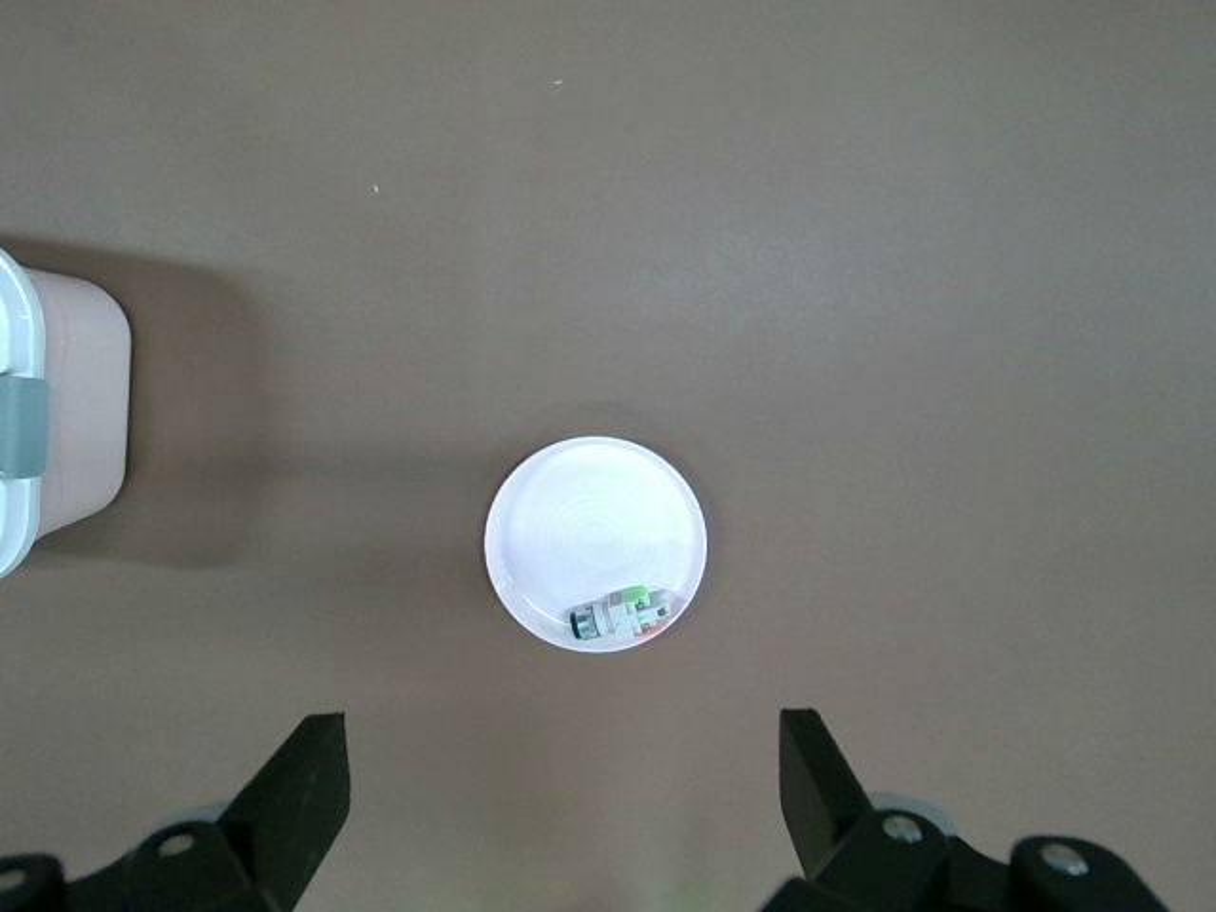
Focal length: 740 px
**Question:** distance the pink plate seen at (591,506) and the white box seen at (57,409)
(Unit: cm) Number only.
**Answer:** 39.2

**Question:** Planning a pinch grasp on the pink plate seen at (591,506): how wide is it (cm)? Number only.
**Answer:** 18.7

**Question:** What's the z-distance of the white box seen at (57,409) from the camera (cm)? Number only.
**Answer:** 50.4

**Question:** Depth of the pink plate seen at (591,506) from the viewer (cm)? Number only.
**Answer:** 62.0

